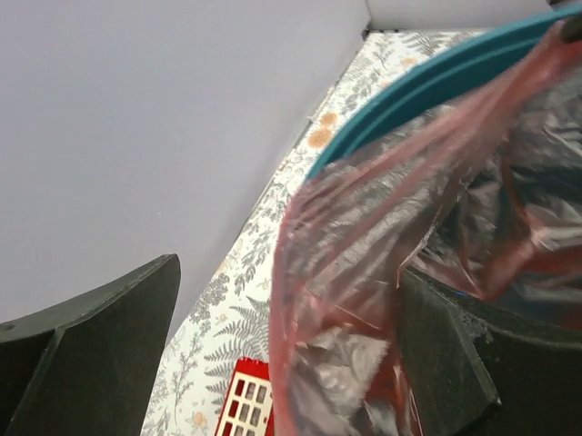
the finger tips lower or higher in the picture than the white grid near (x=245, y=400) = higher
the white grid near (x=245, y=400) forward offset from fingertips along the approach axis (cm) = 1.4
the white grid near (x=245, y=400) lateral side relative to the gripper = left
